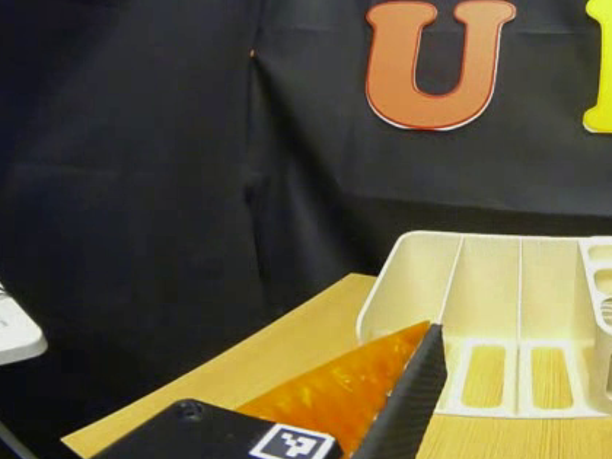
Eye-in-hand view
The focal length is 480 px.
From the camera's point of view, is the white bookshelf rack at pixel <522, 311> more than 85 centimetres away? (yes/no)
No.

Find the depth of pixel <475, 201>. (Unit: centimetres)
82.1

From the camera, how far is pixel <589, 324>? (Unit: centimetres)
42.9

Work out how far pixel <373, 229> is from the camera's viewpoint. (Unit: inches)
37.4

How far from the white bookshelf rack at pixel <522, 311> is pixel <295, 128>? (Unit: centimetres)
62.3

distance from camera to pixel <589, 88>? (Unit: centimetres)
66.3

